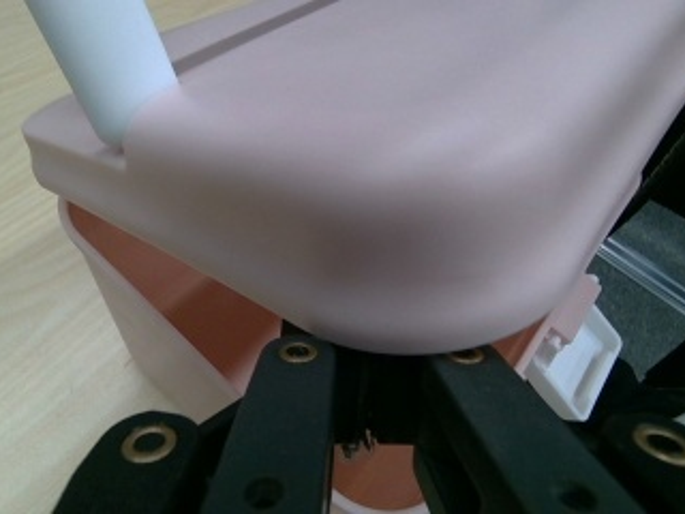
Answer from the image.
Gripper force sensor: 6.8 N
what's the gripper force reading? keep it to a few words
6.8 N
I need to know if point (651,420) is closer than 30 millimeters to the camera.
No.
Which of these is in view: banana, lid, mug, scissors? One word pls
Lid
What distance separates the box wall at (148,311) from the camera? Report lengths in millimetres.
139 millimeters.
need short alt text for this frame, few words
Black gripper at a pink plastic container
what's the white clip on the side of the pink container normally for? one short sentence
It's normally used to fasten the container shut.
